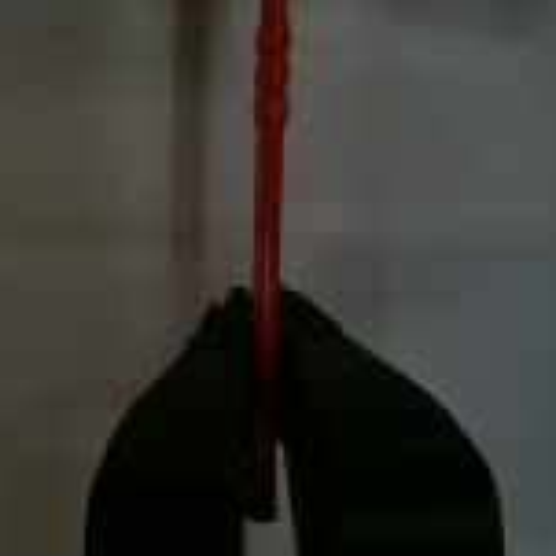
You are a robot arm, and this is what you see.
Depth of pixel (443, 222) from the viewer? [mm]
170 mm

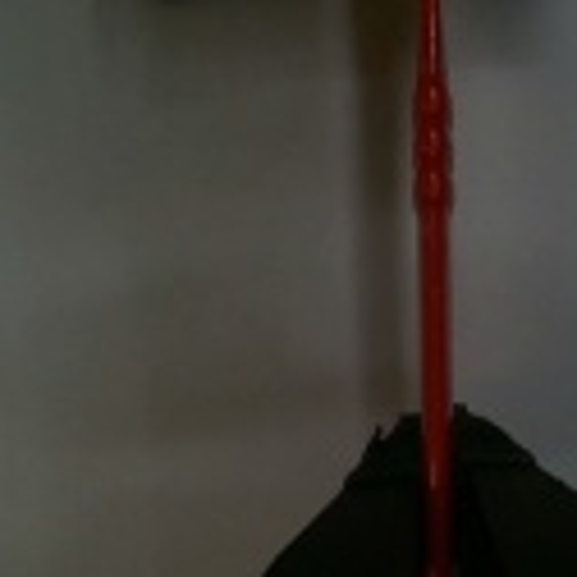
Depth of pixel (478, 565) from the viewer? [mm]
96 mm

